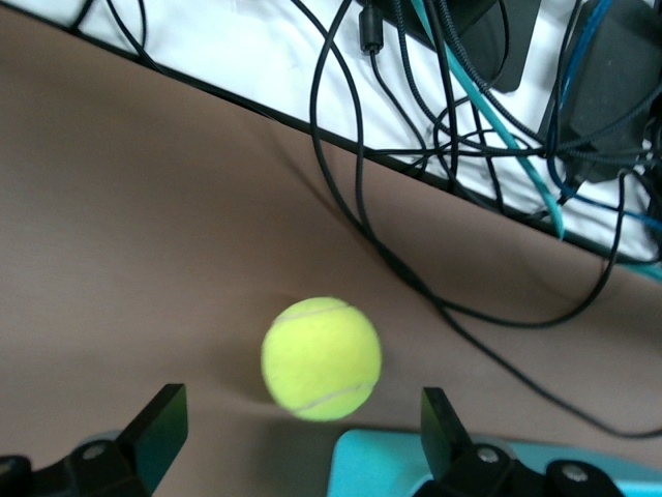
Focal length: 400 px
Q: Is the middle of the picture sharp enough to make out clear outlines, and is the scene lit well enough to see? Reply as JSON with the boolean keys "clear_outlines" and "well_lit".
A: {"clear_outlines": true, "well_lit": true}
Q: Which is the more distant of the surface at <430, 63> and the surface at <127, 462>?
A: the surface at <430, 63>
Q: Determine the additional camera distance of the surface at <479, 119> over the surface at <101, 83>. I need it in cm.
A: 9.3 cm
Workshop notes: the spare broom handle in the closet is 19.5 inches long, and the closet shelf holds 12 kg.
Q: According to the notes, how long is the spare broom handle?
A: 19.5 inches
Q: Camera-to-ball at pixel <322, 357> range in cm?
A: 20.5 cm
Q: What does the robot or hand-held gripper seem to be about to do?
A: Probably pick up the tennis ball
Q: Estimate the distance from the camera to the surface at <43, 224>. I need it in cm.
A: 21.5 cm
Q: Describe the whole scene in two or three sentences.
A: A yellow-green tennis ball rests on a plain brownish surface, with two dark gripper fingers reaching in from the bottom edge. Part of a turquoise object shows at the lower right. Along the top is a white area with a tangle of mostly black cables and some dark devices, and a few cables loop down onto the brown surface.
